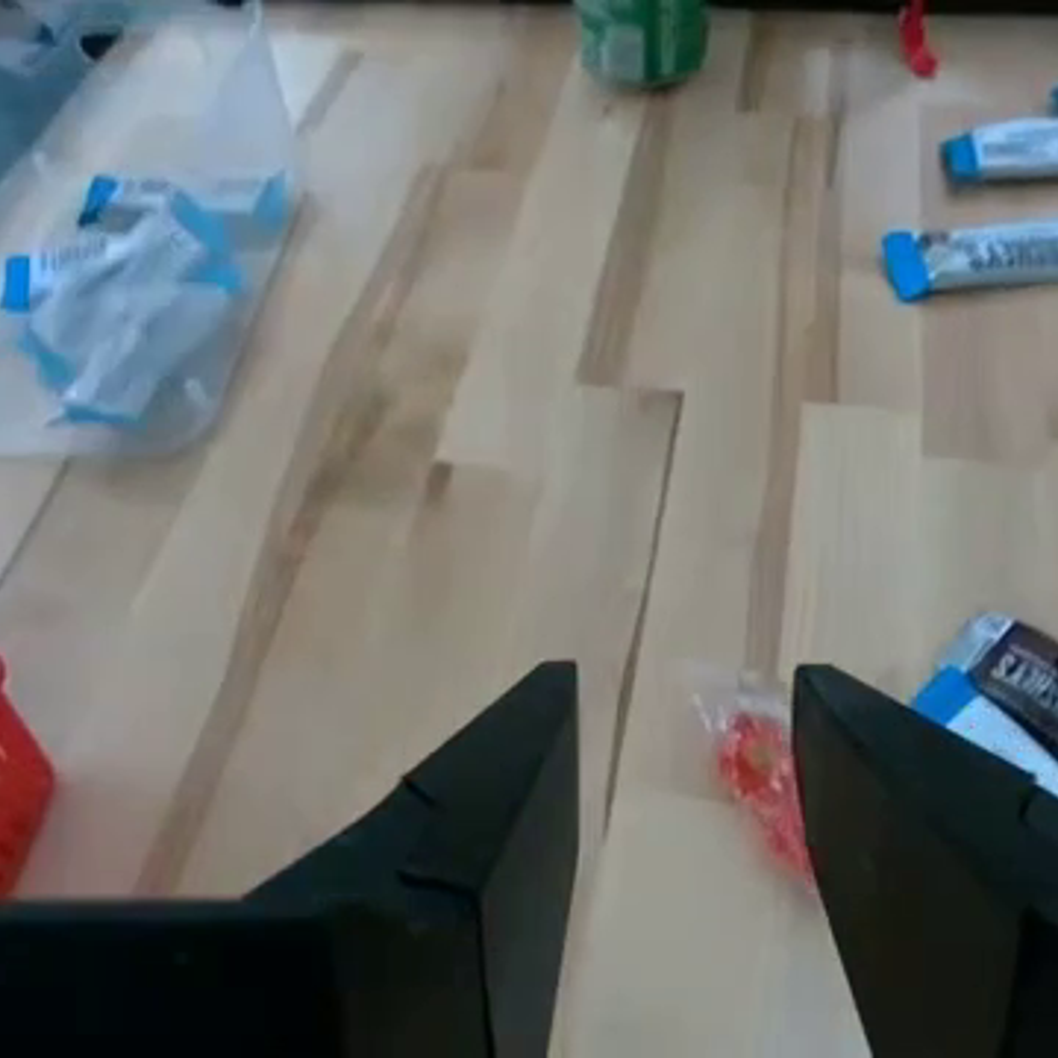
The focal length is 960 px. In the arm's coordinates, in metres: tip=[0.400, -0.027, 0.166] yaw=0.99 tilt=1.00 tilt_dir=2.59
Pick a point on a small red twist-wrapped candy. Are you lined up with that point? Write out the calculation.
Small red twist-wrapped candy: pixel (756, 771)
Going straight down, the gripper lands at: (676, 1005)
Gap right in the image ≈ 0.026 m
Gap up in the image ≈ 0.060 m
Image right, in the arm's axes = (cos(yaw), sin(yaw)) = (cos(0.99), sin(0.99)) = (0.549, 0.836)
Image up, in the arm's axes = (-sin(yaw), cos(yaw)) = (-0.836, 0.549)
Move = gap right * image right + gap up * image up = 0.026 * (0.549, 0.836) + 0.060 * (-0.836, 0.549) = (-0.036, 0.055) m
Target = tip + move = (0.400, -0.027) + (-0.036, 0.055) = (0.364, 0.028) m
Distance to move = sqrt((-0.036)^2 + 0.055^2) = 0.066 m
Lined up (within 0.02 m)? 0.066 >= 0.02, so no
